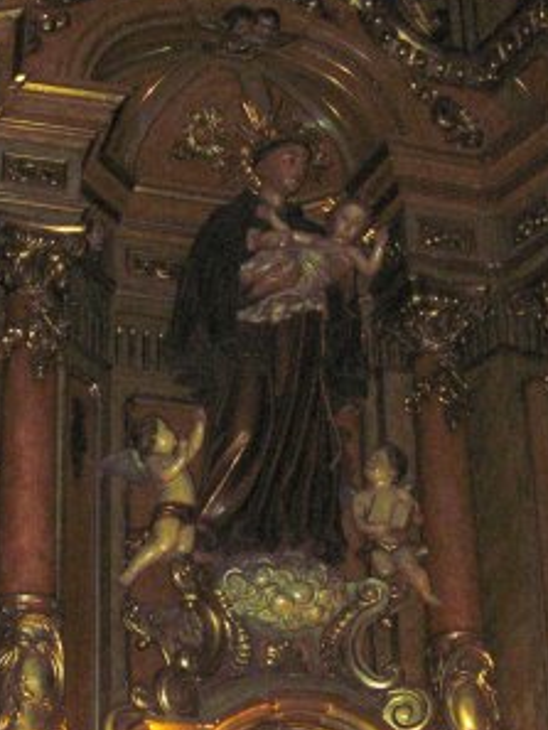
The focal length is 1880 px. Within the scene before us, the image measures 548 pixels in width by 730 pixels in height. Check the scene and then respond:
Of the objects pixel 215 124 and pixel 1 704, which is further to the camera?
pixel 215 124

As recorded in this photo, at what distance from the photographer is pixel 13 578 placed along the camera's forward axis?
9.49 metres

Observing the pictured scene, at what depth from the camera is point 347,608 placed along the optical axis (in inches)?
405

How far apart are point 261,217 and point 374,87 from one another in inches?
47.3

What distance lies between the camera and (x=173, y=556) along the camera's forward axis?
10.1m

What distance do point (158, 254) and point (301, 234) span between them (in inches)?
35.0

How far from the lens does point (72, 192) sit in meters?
10.5

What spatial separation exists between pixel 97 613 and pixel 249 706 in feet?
3.44

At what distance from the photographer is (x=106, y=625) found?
10098 mm

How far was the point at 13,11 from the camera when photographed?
10.4 metres

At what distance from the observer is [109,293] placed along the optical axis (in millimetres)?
11044

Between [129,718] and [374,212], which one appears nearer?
[129,718]

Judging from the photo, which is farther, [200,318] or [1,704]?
[200,318]

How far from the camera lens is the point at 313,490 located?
34.7 feet

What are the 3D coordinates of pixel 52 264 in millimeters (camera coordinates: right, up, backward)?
(-1209, 551, -10283)

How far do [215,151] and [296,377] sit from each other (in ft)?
5.67

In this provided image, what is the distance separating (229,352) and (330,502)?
3.39 feet

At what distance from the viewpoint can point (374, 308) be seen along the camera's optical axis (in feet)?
37.8

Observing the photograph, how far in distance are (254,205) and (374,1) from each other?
1534 millimetres

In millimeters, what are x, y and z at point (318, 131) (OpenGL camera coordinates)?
(281, 1481, -11904)

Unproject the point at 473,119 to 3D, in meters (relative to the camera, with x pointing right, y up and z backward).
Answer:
(1.24, 1.53, -11.66)
